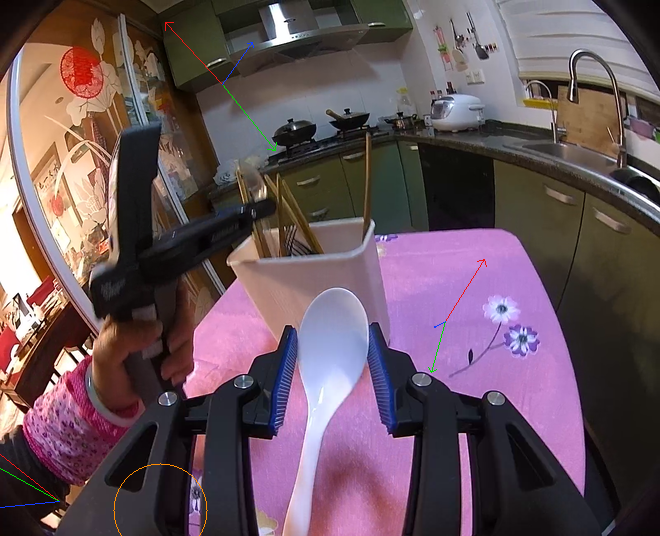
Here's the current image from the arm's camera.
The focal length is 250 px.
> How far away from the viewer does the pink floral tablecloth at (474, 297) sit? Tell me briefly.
313 millimeters, roughly.
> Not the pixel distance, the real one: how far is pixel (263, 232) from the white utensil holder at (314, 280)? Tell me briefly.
Somewhere around 107 millimeters.
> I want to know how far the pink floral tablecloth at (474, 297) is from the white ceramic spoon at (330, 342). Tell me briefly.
About 276 millimeters.
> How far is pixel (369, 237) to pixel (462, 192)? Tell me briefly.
Straight line: 1050 millimeters.
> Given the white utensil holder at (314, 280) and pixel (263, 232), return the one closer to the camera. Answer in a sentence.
The white utensil holder at (314, 280) sits closer.
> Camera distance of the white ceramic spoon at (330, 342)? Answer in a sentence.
Its depth is about 125 millimeters.
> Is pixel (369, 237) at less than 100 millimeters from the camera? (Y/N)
N.
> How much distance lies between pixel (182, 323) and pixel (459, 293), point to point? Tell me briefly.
339 millimeters
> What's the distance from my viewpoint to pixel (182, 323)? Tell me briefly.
165 millimeters.
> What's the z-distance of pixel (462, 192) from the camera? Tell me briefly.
Estimated at 1007 millimeters.
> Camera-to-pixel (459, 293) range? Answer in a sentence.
Pixel (459, 293) sits about 329 millimeters away.
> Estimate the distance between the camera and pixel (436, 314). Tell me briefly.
314 millimeters or so.
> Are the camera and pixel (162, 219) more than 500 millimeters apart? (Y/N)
Y.
